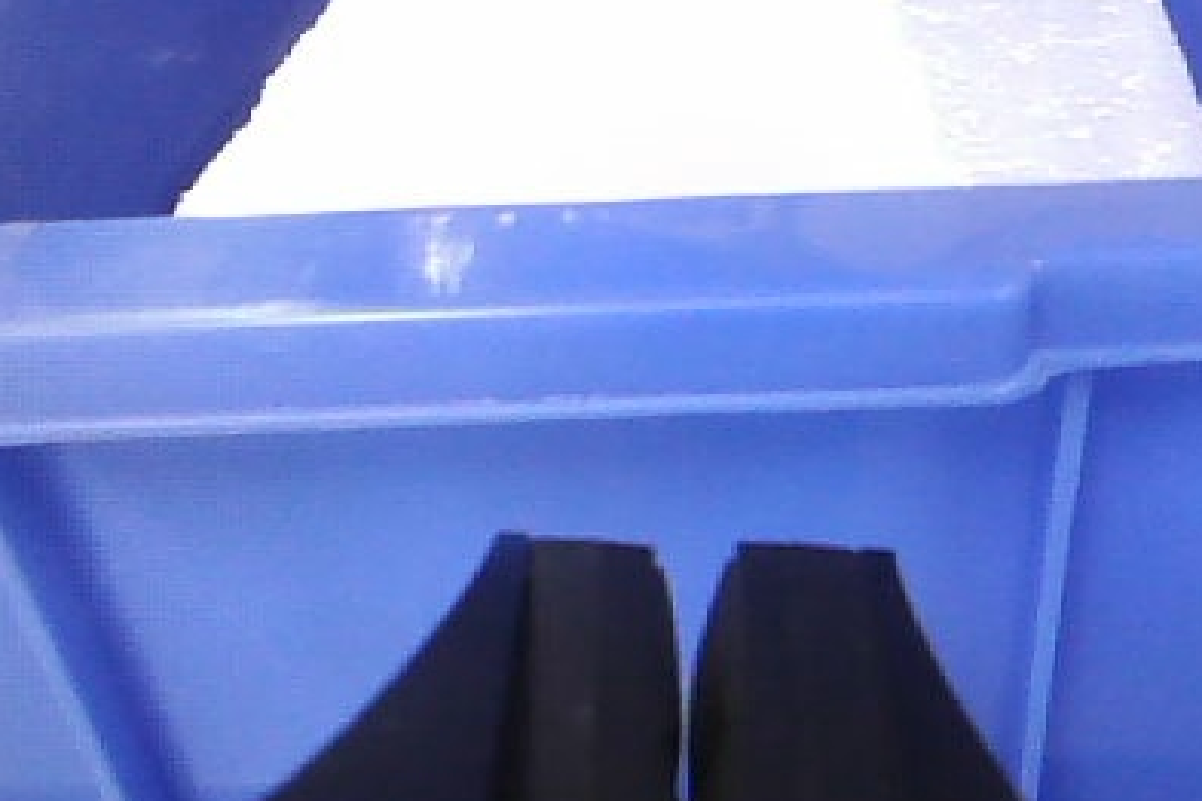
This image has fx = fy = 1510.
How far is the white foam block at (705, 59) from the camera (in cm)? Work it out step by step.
Real size ≈ 26.2 cm
Endpoints: (274, 77), (1176, 41)
Size in the image = √((1176 - 274)² + (77 - 41)²) = 903 px
Distance from the camera = focal length · real size / size in the image = 1510 · 26.2 / 903 = 43.8 cm
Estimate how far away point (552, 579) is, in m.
0.107
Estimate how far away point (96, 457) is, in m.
0.193
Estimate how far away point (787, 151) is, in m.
0.378
